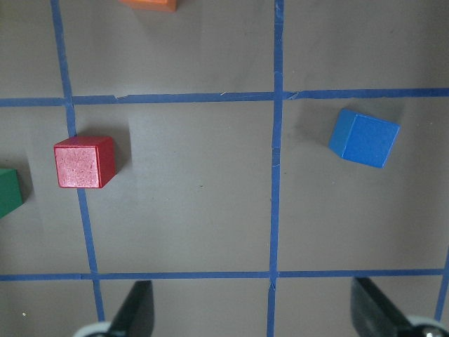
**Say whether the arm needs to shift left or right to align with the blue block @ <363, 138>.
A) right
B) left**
A

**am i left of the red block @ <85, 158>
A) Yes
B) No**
B

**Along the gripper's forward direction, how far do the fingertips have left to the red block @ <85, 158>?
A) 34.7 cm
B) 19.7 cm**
B

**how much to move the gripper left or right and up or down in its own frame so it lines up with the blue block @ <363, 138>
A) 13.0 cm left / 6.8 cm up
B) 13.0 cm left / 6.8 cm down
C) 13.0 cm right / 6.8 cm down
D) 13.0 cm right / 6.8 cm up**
D

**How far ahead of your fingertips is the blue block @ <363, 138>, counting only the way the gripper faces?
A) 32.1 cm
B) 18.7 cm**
B

